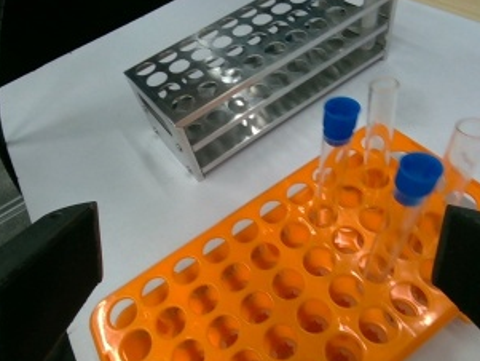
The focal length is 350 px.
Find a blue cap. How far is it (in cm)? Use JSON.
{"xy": [342, 107], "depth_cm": 15.8}
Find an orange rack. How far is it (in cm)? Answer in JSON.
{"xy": [255, 305], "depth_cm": 19.9}
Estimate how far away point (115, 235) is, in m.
0.304
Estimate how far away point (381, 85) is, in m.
0.184
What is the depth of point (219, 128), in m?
0.294
